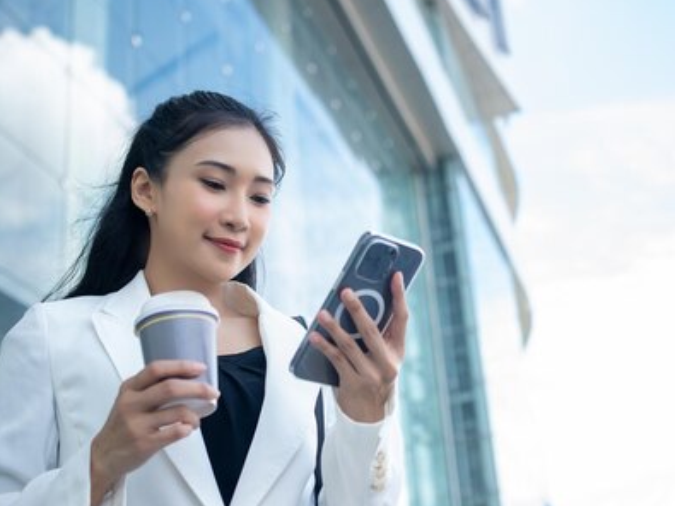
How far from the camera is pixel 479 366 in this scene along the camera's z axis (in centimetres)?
1990

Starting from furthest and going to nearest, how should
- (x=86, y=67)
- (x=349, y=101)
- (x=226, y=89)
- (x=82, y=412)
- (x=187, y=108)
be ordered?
(x=349, y=101)
(x=226, y=89)
(x=86, y=67)
(x=187, y=108)
(x=82, y=412)

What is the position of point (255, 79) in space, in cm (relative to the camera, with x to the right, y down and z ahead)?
(-93, -196, 1229)

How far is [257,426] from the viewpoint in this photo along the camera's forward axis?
1.70 metres

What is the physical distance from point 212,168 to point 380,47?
629 inches

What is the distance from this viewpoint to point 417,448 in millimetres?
17210

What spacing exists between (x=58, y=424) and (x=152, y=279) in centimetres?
32

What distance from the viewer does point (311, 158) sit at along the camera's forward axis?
14.3 m

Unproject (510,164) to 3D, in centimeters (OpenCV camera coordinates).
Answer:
(519, -265, 3221)

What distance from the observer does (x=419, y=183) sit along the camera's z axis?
21.0 meters

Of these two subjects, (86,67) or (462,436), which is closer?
(86,67)

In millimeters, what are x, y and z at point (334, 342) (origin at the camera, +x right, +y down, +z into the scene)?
(-5, 134, 1607)

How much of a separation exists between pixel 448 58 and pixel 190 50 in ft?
46.1

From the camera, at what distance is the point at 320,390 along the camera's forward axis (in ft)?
6.08

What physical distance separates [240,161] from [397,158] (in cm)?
1819

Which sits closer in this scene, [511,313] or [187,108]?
[187,108]

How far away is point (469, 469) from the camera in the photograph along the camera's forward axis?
19.1 metres

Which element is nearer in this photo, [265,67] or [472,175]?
[265,67]

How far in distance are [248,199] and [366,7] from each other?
15082 mm

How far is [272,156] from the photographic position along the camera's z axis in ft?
6.69

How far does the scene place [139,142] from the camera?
78.6 inches

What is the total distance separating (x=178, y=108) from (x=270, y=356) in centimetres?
49

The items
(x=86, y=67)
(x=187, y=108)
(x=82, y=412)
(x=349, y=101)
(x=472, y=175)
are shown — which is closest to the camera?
(x=82, y=412)
